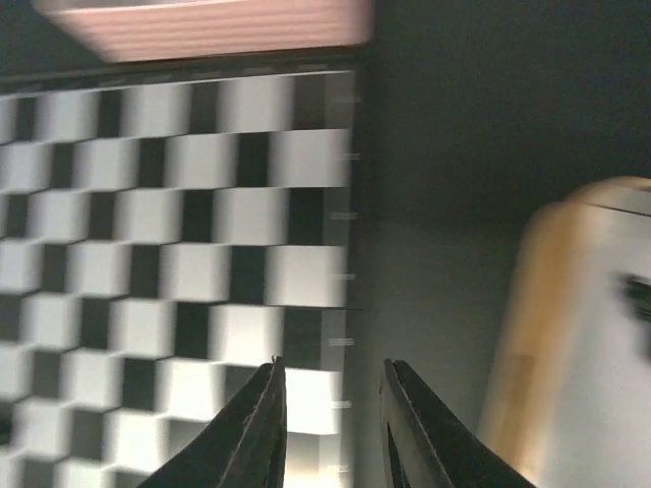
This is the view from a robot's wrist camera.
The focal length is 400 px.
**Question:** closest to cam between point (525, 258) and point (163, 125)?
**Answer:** Point (525, 258).

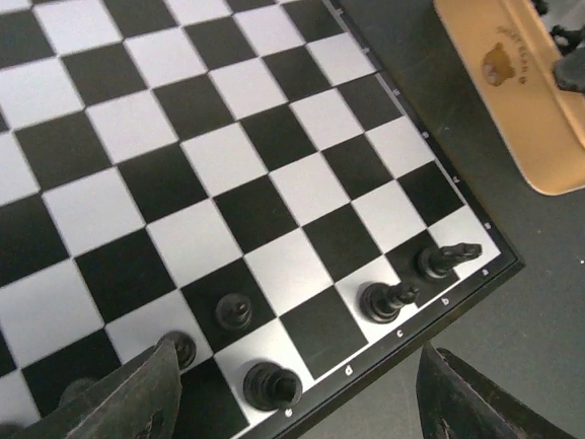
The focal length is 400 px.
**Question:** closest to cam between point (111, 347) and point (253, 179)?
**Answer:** Point (111, 347).

